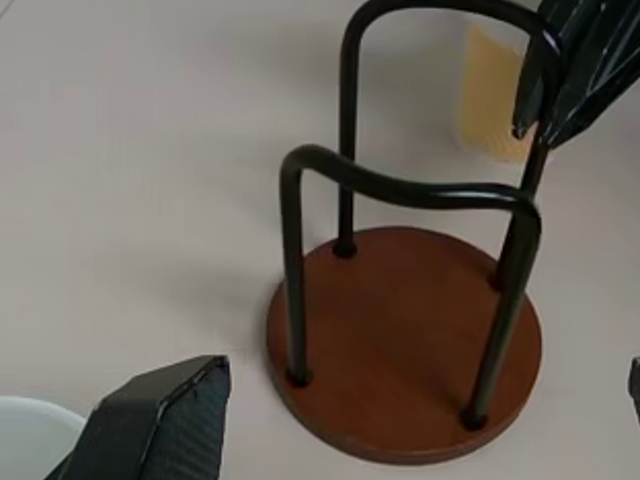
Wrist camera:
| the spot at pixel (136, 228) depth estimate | 0.340m. |
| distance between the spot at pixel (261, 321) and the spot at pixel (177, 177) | 0.086m. |
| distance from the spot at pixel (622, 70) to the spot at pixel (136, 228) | 0.197m. |
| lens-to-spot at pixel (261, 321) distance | 0.312m. |
